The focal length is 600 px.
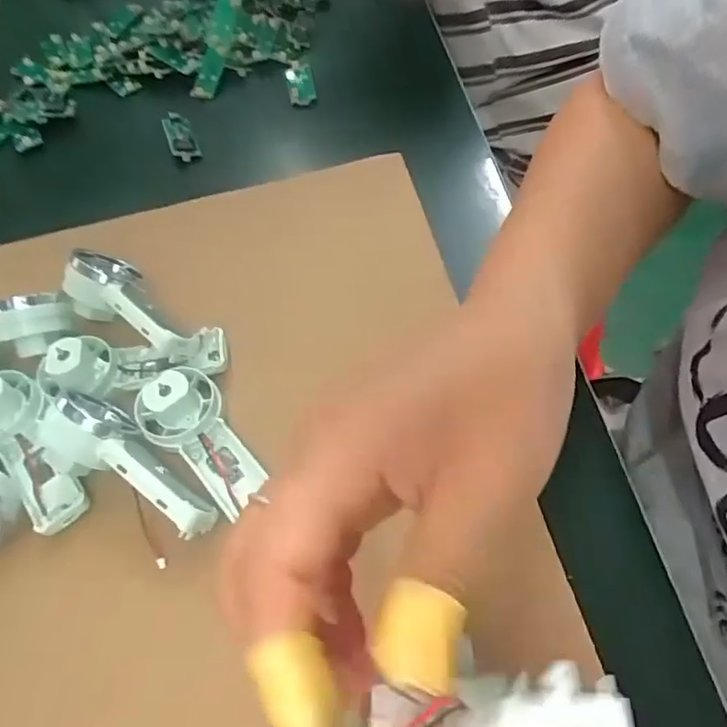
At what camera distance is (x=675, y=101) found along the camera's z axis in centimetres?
25.0

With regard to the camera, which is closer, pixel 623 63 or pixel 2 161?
pixel 623 63

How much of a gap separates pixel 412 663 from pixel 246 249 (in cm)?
29.9

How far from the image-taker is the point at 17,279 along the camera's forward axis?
0.377 meters

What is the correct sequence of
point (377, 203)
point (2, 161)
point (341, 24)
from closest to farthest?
point (377, 203), point (2, 161), point (341, 24)

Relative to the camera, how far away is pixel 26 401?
300 millimetres

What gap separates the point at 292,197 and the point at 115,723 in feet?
0.957

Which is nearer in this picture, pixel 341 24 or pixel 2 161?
pixel 2 161

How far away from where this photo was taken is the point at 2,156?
0.445 meters

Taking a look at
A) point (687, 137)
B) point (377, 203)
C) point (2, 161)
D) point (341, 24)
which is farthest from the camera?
point (341, 24)

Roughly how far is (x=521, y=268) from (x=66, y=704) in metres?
0.252

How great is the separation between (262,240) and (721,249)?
0.836 feet

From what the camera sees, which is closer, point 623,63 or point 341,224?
point 623,63

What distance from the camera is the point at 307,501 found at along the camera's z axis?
140 millimetres

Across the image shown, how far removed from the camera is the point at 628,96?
27.1cm

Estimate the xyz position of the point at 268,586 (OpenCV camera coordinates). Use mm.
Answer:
(-21, 48, 130)

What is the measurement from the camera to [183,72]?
18.34 inches

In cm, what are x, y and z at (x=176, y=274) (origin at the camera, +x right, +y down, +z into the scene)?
(-11.8, -5.6, 37.7)

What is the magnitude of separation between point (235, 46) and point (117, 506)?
0.366m

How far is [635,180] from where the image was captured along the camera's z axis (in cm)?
26.9

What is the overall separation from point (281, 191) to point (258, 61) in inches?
5.95

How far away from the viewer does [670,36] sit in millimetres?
238

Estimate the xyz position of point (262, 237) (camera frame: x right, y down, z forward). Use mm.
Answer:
(-64, -79, 379)
